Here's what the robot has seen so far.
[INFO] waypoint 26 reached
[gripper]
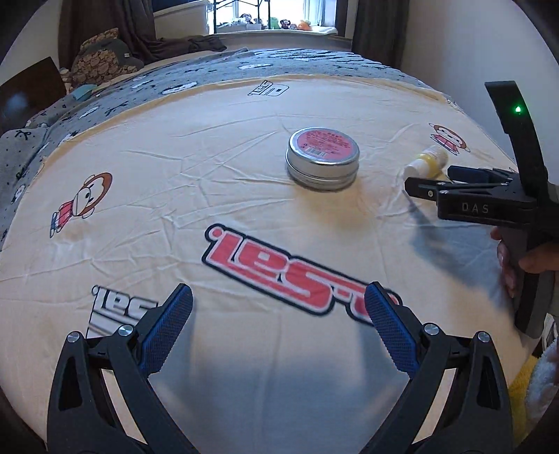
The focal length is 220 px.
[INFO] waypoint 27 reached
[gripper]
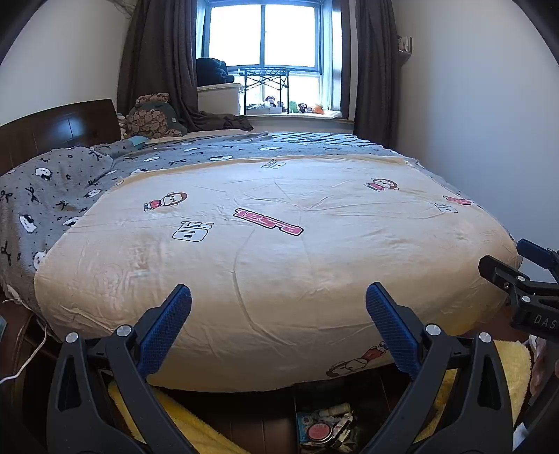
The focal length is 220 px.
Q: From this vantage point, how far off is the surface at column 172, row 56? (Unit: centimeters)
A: About 122.2 cm.
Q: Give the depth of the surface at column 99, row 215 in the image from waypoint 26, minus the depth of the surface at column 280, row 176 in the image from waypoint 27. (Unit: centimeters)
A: -43.6 cm.
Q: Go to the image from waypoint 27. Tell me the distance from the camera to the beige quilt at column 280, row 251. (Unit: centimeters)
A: About 31.6 cm.
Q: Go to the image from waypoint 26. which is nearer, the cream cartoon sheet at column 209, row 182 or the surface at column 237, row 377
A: The surface at column 237, row 377.
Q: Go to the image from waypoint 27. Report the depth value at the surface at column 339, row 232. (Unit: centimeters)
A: About 36.1 cm.
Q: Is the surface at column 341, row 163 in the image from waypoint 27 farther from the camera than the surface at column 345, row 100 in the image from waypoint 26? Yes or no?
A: Yes.
